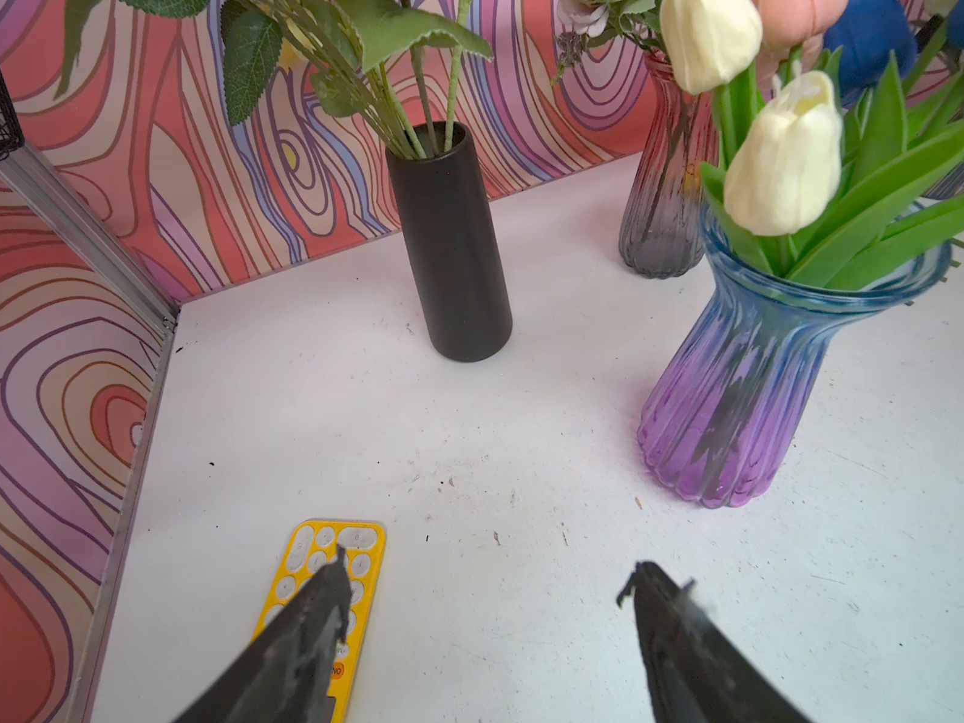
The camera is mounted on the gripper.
Reading the picture as a north-up map, is the yellow calculator further north than the black vase? Return JSON.
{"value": "no"}
Scanning upward from the bottom edge of the image, which of the black vase or the yellow calculator do you hit last? Return JSON.
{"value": "the black vase"}
Is more or less of the yellow calculator found on the photo's left half than on its right half? Return JSON.
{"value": "more"}
